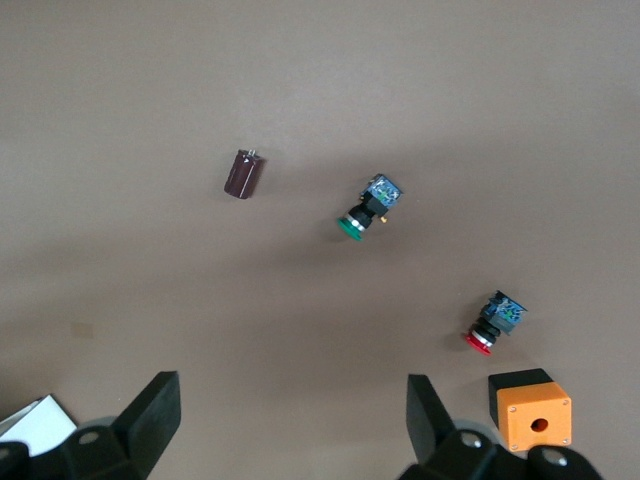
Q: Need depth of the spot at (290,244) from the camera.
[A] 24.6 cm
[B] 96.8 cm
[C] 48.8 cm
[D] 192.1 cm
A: [C]
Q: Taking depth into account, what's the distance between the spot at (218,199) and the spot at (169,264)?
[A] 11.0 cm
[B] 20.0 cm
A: [A]
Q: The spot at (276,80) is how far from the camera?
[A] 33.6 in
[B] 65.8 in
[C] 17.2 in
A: [C]
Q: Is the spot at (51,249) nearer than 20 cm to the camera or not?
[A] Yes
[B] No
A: [B]
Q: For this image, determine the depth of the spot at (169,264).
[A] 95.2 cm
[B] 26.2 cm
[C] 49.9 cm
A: [C]
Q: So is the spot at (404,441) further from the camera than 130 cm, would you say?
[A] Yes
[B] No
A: [B]
